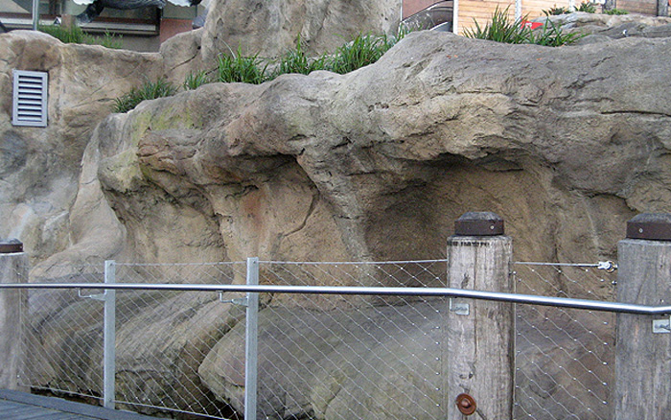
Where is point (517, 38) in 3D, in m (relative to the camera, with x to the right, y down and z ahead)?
(1.49, -1.40, 5.12)

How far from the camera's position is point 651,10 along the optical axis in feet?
48.3

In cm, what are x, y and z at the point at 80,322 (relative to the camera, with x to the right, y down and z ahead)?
(-276, 122, 679)

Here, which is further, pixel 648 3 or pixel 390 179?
pixel 648 3

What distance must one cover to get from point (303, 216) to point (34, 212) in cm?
583

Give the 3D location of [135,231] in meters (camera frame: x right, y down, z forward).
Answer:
(-2.40, 0.26, 7.53)

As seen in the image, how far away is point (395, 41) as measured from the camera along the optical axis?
20.0 feet

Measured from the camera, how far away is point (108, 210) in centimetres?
877

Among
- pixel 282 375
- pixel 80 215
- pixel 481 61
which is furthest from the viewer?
pixel 80 215

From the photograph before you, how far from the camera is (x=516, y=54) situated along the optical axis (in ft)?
13.5

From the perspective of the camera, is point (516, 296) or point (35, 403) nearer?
point (516, 296)

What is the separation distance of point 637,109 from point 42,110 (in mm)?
8725

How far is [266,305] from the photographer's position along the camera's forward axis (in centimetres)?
580

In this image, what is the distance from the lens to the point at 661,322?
2.27 meters

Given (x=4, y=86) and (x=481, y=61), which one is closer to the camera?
(x=481, y=61)

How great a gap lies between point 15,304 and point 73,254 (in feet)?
10.9

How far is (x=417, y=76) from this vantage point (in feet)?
14.2

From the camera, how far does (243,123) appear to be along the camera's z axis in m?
5.32

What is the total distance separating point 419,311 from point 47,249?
668cm

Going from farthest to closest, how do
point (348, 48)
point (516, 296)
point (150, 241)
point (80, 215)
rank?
point (80, 215) → point (150, 241) → point (348, 48) → point (516, 296)

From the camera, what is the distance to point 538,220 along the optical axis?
174 inches

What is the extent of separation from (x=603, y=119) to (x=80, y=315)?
5.64 m

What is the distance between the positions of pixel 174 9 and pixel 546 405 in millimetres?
12370
